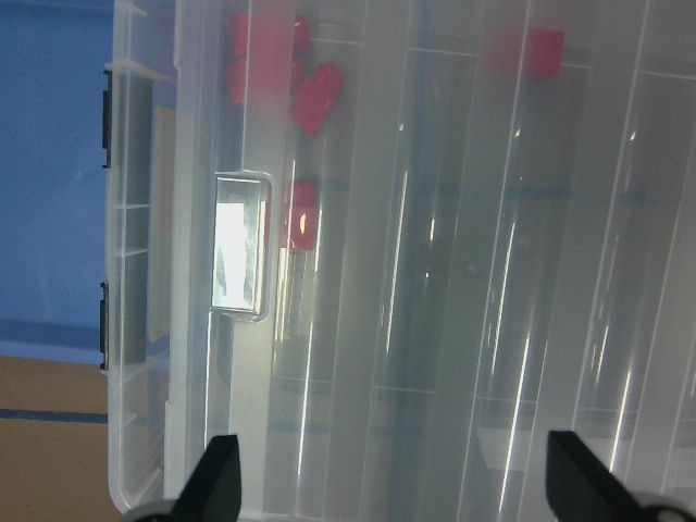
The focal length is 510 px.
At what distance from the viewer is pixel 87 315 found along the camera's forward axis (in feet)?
1.580

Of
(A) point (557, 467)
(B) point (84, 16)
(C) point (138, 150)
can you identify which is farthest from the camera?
(B) point (84, 16)

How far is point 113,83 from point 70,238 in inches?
9.71

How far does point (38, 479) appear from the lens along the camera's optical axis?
1.671 feet

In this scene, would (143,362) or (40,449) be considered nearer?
(143,362)

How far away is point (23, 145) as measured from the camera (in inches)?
17.75

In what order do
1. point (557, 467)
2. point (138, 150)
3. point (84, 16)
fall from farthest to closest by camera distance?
point (84, 16)
point (138, 150)
point (557, 467)

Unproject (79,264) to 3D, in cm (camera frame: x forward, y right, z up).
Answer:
(47.3, -25.8, -0.4)

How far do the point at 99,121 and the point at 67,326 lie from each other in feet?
0.637

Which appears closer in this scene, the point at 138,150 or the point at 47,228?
the point at 138,150

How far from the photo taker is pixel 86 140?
0.450 m

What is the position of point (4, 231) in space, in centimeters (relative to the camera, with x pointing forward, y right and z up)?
(46.7, -32.4, 2.7)

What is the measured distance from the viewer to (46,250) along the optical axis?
470 mm

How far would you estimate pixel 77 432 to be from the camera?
49.8cm

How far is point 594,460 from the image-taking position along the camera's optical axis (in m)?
0.123

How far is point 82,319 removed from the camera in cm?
48.2

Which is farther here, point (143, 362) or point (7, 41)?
point (7, 41)

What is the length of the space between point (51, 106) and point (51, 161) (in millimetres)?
48

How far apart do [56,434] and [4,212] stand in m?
0.220

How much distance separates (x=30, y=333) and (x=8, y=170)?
15.0 centimetres

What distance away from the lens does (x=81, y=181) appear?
457 millimetres

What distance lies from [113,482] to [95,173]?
0.899 ft

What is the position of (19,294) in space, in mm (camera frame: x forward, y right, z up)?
(478, -319, -32)
